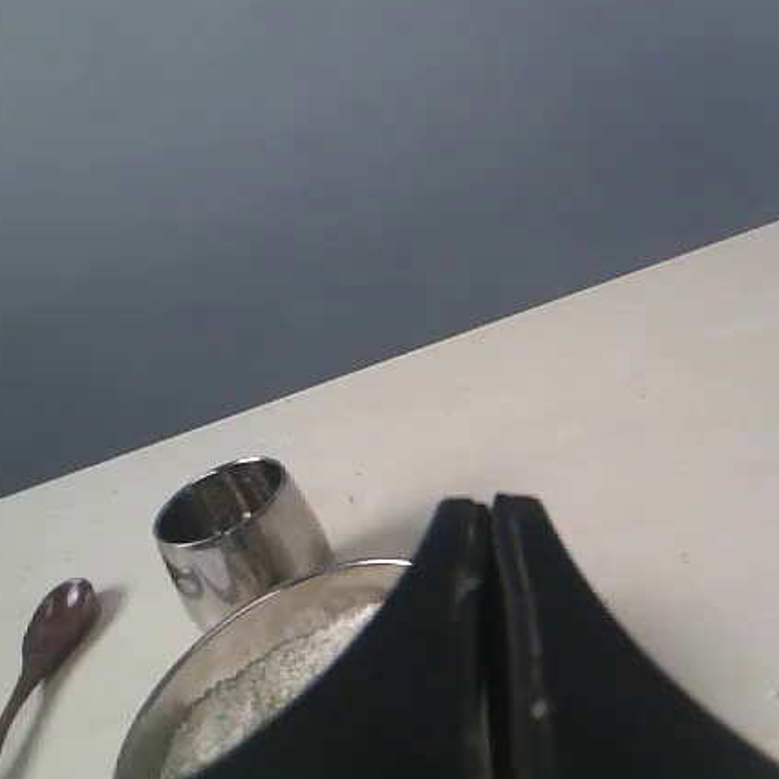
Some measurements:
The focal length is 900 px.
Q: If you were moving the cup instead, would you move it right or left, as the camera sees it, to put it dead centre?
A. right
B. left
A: A
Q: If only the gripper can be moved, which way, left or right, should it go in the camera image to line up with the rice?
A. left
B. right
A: A
